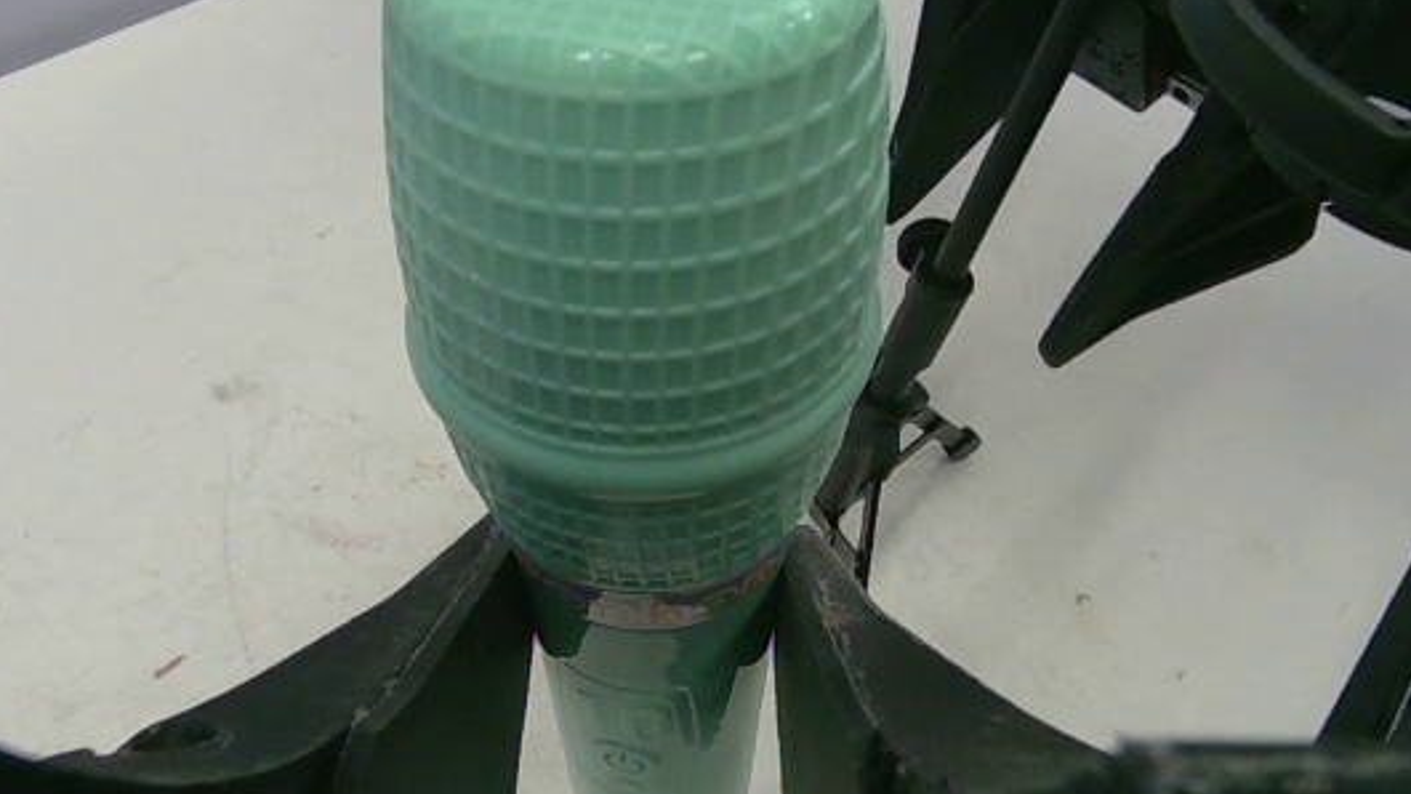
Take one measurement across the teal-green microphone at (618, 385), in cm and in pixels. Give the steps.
Physical size ≈ 3.9 cm
Edge pixels: (425, 392), (864, 377)
Apparent size = sqrt((864 - 425)^2 + (392 - 377)^2) = 439 px
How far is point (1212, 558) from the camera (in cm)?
47.9
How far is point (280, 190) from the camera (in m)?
0.541
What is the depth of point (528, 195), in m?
0.073
